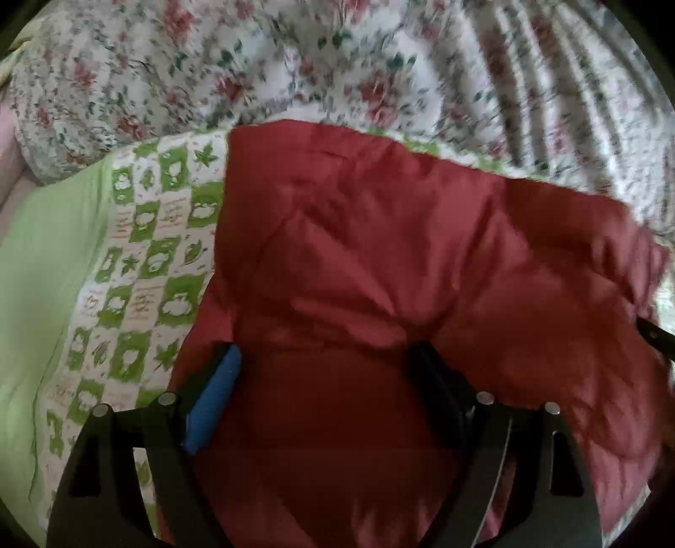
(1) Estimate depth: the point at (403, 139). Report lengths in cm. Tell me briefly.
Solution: 21.0 cm from the camera.
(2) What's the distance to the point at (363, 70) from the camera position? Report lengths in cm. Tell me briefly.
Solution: Depth: 17.0 cm.
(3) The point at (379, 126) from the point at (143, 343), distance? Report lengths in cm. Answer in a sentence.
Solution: I get 28.3 cm.
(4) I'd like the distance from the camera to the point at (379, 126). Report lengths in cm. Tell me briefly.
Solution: Depth: 21.2 cm.
